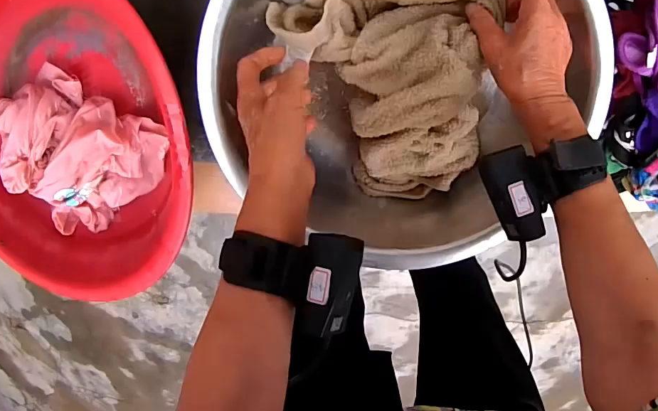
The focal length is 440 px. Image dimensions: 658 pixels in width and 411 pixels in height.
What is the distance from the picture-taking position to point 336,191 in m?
0.447

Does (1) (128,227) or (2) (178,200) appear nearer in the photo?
(2) (178,200)

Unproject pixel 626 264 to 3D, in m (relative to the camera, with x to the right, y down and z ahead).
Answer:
(0.198, 0.047, 0.245)

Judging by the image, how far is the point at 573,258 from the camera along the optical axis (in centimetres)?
27.7

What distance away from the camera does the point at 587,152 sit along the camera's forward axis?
0.853ft

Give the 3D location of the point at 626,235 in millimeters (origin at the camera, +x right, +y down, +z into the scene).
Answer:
(200, 27, 249)

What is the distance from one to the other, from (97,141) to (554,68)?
1.388ft

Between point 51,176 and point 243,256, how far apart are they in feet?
0.863

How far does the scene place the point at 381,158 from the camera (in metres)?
0.404

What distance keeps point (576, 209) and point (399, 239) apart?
0.187m

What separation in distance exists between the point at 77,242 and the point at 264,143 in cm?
32.9

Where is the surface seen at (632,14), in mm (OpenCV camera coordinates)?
(284, -177, 311)

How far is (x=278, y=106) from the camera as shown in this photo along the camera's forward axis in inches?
11.61

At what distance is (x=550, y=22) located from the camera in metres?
0.276

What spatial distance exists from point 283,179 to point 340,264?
6.7 cm

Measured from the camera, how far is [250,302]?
0.278m

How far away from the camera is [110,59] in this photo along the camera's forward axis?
1.298 ft

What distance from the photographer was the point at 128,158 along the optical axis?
1.372ft

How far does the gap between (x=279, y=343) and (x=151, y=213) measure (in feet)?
0.804
